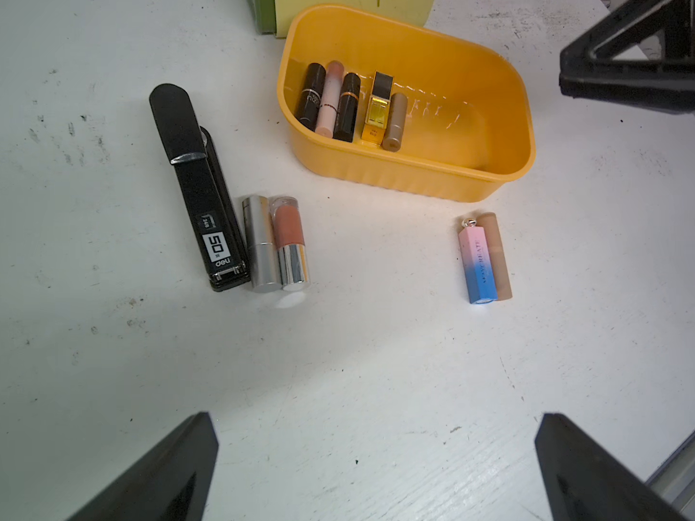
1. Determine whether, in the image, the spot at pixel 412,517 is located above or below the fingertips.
below
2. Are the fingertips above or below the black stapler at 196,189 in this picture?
below
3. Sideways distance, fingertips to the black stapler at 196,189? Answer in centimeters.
left 14
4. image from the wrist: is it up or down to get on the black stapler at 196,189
up
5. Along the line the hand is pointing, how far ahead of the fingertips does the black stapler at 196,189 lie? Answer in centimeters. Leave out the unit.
17
